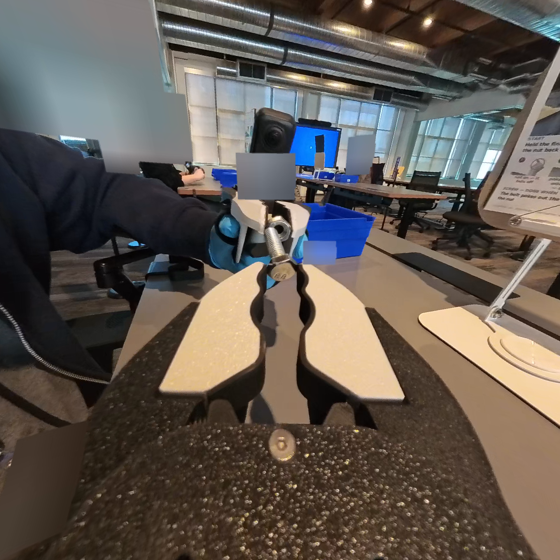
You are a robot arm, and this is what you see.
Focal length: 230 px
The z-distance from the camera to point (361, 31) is 368.9 centimetres.
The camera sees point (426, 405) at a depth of 6.2 centimetres.
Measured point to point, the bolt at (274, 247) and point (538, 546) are 25.4 centimetres apart.
